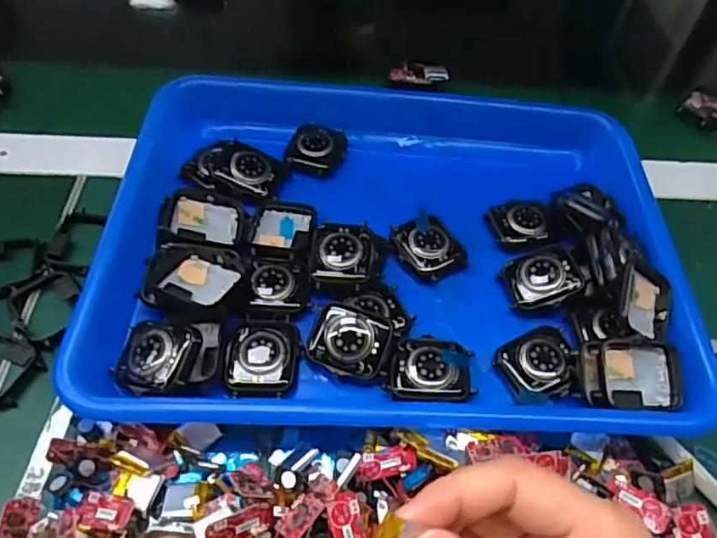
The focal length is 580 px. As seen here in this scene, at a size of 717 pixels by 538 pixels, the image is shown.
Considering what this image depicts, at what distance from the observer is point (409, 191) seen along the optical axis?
0.386 m

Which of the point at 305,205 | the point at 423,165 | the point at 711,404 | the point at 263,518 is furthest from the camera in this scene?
the point at 423,165

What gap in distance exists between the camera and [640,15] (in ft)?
6.087

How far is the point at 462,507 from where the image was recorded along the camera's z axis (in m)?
0.172

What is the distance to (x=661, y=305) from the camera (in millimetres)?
322

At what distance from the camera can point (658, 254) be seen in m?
0.341

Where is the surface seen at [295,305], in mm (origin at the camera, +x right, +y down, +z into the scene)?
(-35, 20, 325)

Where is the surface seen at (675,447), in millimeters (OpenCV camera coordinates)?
(166, 93, 298)

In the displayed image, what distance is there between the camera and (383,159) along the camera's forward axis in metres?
0.406

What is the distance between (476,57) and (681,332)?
86.82 inches

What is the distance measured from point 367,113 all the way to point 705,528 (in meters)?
0.323

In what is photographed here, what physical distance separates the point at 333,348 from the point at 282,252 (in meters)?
0.070

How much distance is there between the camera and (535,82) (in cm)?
232.3

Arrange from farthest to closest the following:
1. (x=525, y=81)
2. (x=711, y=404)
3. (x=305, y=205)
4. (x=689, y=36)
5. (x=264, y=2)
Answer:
(x=525, y=81) → (x=689, y=36) → (x=264, y=2) → (x=305, y=205) → (x=711, y=404)

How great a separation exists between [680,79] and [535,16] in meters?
0.722

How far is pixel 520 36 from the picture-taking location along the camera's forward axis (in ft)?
7.308

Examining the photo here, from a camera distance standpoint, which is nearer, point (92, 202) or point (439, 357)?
point (439, 357)

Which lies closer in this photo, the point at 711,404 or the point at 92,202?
the point at 711,404

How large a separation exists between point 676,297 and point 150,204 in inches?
12.12

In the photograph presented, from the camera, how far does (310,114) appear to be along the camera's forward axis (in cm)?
42.4

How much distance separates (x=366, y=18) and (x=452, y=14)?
1236 mm

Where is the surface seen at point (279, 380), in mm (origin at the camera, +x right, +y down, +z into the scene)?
(-40, 57, 299)
